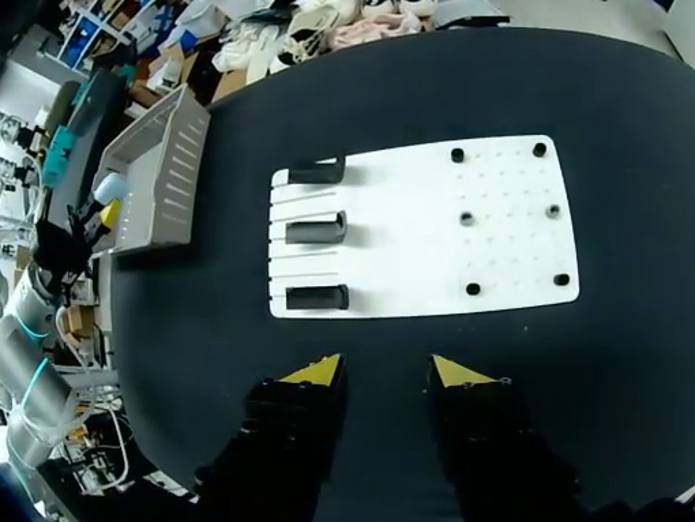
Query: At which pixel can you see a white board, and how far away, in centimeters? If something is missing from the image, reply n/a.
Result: [423, 247], 24 centimetres
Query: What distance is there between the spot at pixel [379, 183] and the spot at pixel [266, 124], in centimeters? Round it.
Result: 19
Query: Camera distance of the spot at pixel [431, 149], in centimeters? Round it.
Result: 25
